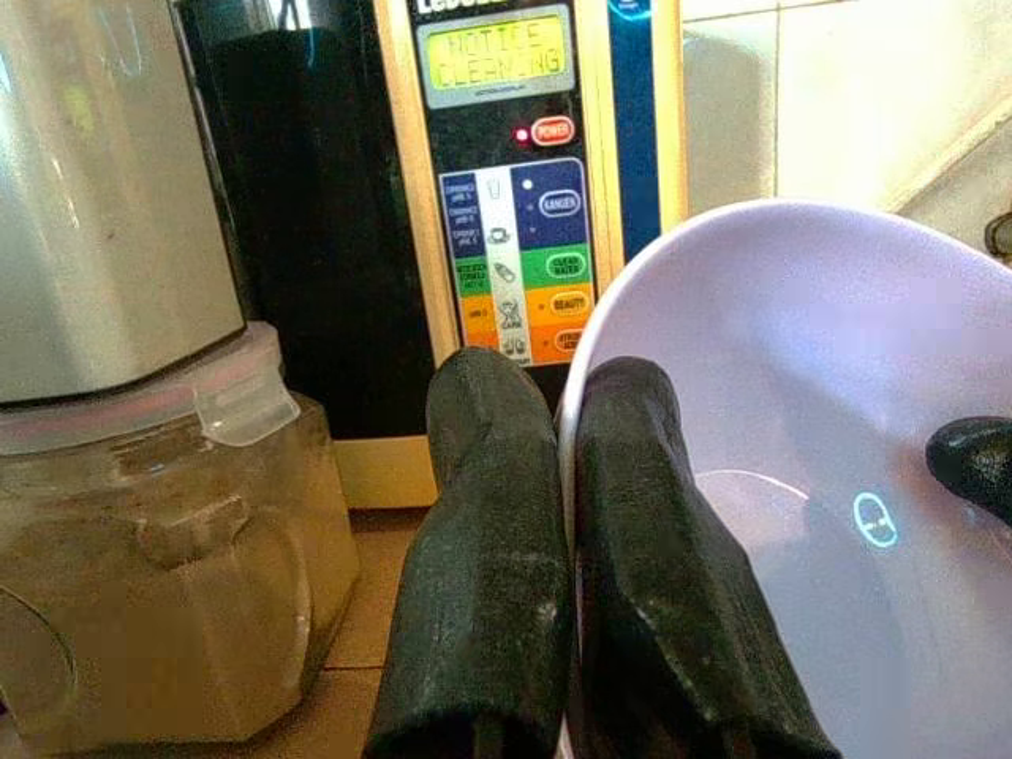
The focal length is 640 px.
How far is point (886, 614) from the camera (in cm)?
15.4
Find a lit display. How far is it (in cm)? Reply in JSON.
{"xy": [494, 52], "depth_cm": 28.3}
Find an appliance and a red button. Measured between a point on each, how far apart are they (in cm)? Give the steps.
Appliance: pixel (538, 207), depth ≈ 30.5 cm
Red button: pixel (552, 130), depth ≈ 29.4 cm
Difference in the image plane ≈ 3.3 cm
Depth difference = 30.5 - 29.4 = 1.1 cm
Straight-line distance = √(difference in the image plane² + depth difference²) = √(3.3² + 1.1²) = 3.5 cm
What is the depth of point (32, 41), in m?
0.176
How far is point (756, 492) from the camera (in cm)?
15.8
